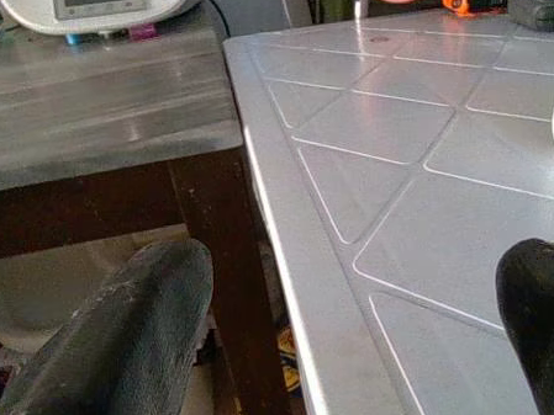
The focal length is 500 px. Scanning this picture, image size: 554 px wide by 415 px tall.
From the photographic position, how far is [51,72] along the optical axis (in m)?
0.601

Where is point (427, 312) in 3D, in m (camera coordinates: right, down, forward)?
(0.059, 0.041, 0.192)

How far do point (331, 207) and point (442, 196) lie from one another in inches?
2.38

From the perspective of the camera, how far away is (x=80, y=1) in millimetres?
686

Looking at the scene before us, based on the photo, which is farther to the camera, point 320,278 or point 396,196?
point 396,196

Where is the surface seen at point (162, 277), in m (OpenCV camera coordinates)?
(-0.018, 0.011, 0.081)

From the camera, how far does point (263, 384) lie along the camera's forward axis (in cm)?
59.3

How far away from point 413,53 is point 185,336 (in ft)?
1.593

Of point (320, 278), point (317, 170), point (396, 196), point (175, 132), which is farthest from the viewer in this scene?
point (175, 132)

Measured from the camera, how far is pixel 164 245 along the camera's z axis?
9.5 centimetres

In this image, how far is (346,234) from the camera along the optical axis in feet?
0.811

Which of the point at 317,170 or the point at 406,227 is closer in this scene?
the point at 406,227

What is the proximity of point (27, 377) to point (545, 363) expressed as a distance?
3.00 inches

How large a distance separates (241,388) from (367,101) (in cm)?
37.1

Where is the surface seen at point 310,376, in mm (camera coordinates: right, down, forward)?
(12, 60, 175)

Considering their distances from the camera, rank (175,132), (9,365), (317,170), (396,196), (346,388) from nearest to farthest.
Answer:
(346,388)
(396,196)
(317,170)
(175,132)
(9,365)

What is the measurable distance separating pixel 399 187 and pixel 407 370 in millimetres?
133

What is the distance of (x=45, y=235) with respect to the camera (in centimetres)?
43.1

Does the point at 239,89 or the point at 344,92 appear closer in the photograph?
the point at 344,92

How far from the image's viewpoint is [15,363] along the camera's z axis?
81.5 cm

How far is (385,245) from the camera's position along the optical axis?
23.4 cm

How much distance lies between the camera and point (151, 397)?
0.071 meters

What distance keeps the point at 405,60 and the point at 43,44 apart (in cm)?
49.8
